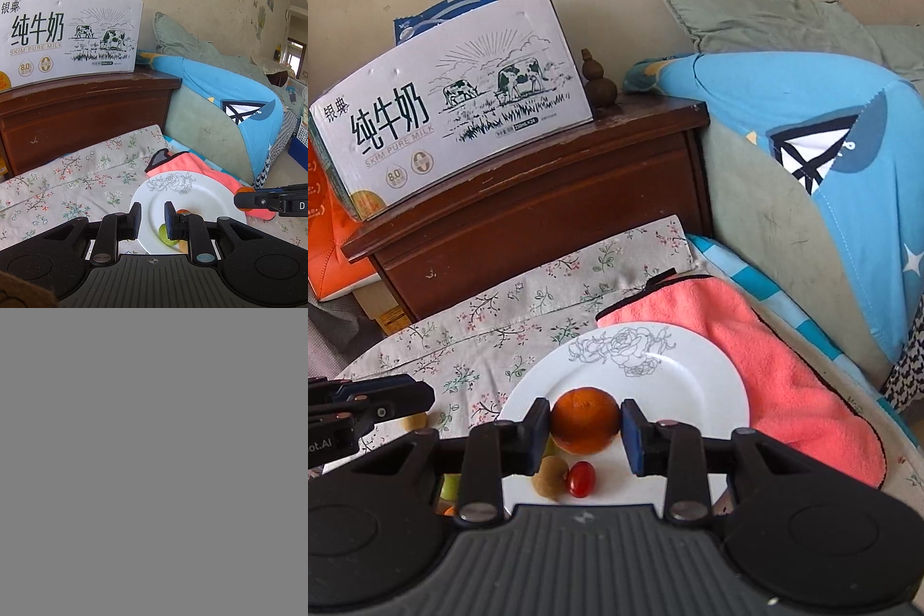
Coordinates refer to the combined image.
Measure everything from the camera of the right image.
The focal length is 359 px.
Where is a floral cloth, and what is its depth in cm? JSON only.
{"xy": [492, 312], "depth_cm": 43.0}
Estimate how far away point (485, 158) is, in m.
0.41
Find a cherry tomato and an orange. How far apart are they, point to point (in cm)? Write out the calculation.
Cherry tomato: pixel (581, 479), depth ≈ 22.5 cm
Orange: pixel (586, 425), depth ≈ 12.8 cm
Gap across the image ≈ 6.7 cm
Depth gap = 22.5 - 12.8 = 9.7 cm
Straight-line distance = sqrt(gap across the image^2 + depth gap^2) = sqrt(6.7^2 + 9.7^2) = 11.8 cm
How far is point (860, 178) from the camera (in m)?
0.17
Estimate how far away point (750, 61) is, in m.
0.24
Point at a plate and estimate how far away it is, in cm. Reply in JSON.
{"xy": [685, 385], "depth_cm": 26.8}
